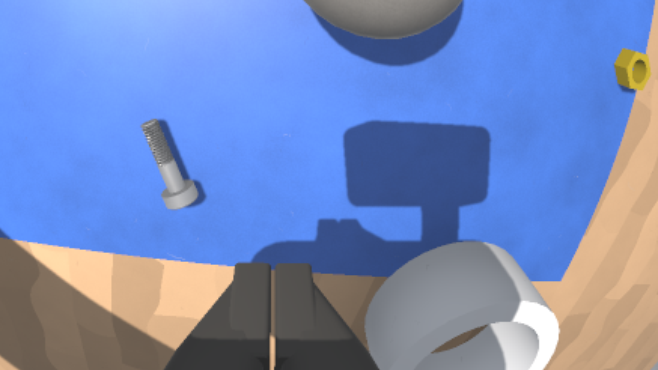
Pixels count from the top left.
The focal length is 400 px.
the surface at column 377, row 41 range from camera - 153 millimeters.
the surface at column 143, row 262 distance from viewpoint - 186 millimeters.
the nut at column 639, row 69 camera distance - 165 millimeters.
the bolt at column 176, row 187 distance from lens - 158 millimeters.
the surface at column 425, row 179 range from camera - 183 millimeters.
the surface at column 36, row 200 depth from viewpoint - 162 millimeters.
